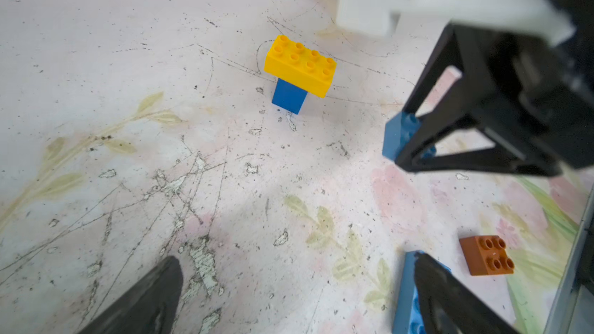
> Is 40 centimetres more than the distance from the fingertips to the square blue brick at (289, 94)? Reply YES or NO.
YES
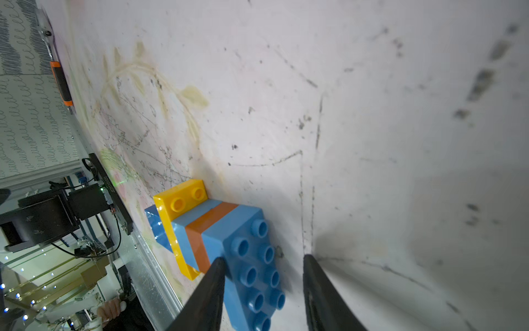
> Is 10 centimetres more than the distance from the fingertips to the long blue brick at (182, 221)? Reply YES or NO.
YES
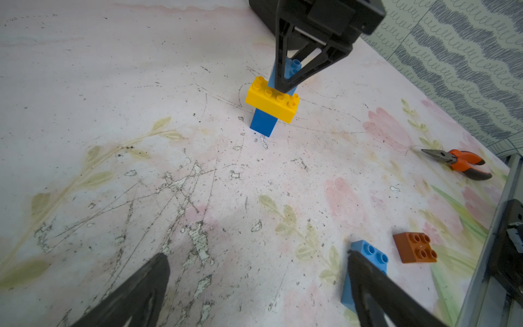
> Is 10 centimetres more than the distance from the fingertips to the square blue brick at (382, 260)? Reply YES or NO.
NO
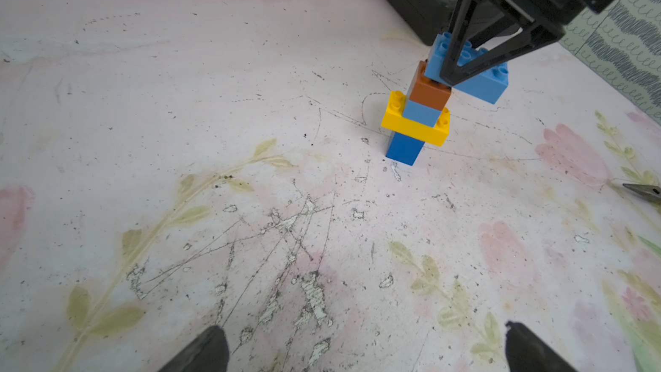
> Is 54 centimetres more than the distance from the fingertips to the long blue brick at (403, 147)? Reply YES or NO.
YES
